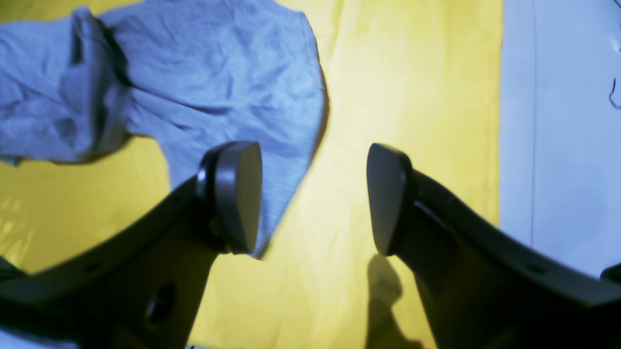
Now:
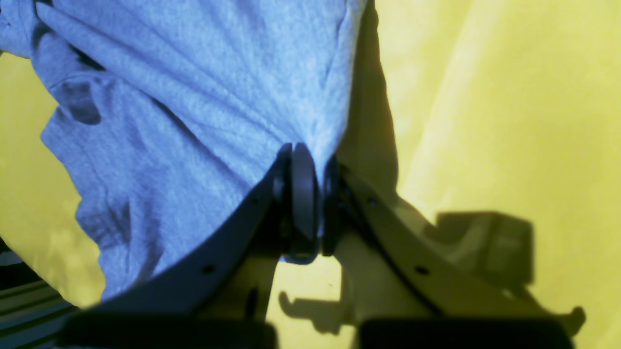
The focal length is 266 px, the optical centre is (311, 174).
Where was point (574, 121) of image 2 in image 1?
[368, 148]
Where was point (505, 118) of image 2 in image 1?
[341, 150]
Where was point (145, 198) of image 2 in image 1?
hidden
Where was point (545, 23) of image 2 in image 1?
[349, 112]
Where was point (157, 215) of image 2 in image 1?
hidden
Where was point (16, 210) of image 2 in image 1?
[58, 245]
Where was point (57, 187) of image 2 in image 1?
[96, 223]
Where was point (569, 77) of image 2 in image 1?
[362, 131]
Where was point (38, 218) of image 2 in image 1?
[76, 247]
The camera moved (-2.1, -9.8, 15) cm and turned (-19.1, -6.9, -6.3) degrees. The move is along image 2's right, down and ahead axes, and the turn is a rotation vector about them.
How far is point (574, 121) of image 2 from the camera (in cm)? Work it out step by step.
In image 1: (368, 148)
Lens distortion: small
With the camera's turn undone = (368, 148) rotated by (19.1, 6.9, 6.3) degrees = (418, 59)
Parallax in x = 418 - 574 = -156 px
Pixels from centre = 418 - 311 = 107 px
Depth = (focal length · move right - pixels from centre · move ahead) / parallax = (266 · (-2.1) - 107 · 15) / (-156) = (-558.6 - 1605) / (-156) = -2163.6 / (-156) = 13.9 cm
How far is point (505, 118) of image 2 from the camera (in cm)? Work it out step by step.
In image 1: (341, 150)
Lens distortion: small
With the camera's turn undone = (341, 150) rotated by (19.1, 6.9, 6.3) degrees = (387, 58)
Parallax in x = 387 - 505 = -118 px
Pixels from centre = 387 - 311 = 76 px
Depth = (focal length · move right - pixels from centre · move ahead) / parallax = (266 · (-2.1) - 76 · 15) / (-118) = (-558.6 - 1140) / (-118) = -1698.6 / (-118) = 14.4 cm
